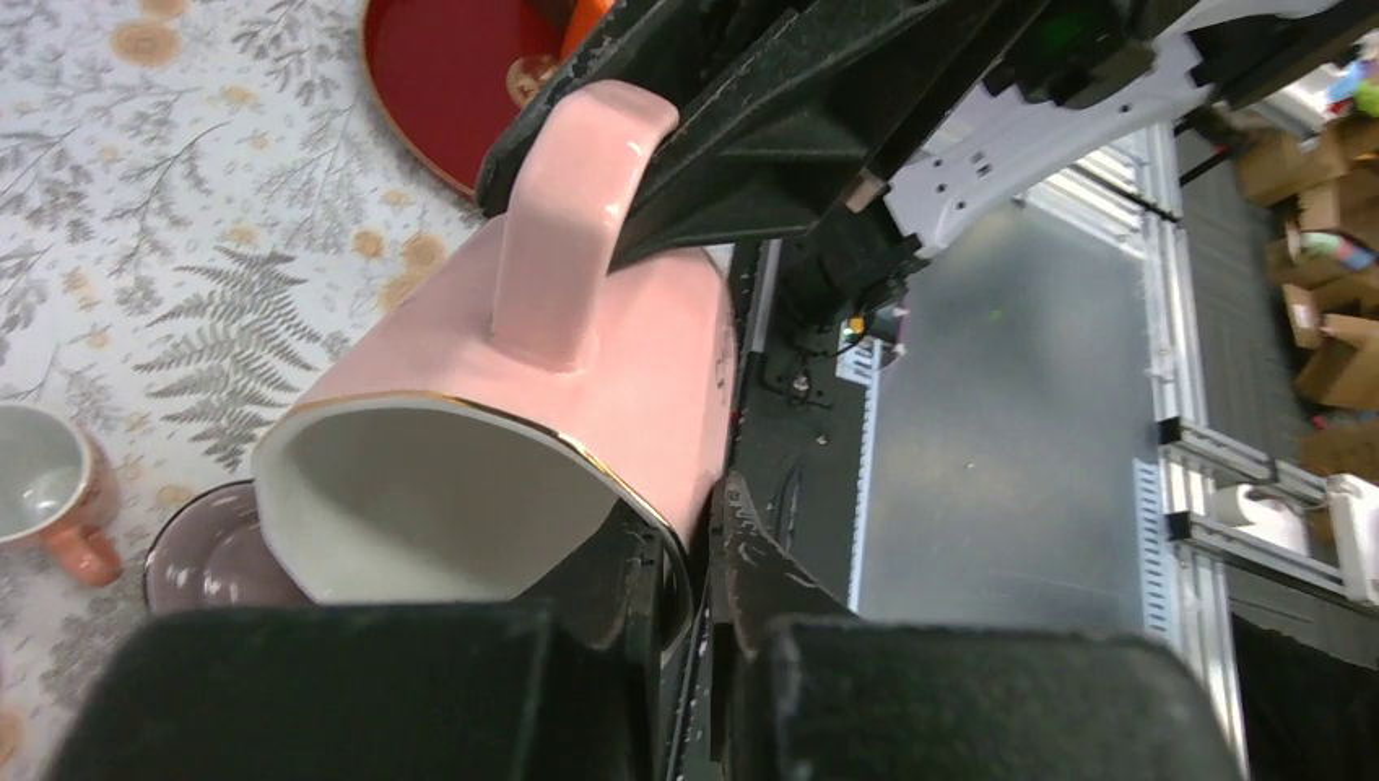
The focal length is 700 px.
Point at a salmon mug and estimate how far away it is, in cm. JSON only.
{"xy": [41, 495], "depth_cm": 39.4}
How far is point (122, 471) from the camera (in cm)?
41.5
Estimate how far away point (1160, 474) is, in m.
0.762
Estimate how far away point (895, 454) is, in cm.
63.3
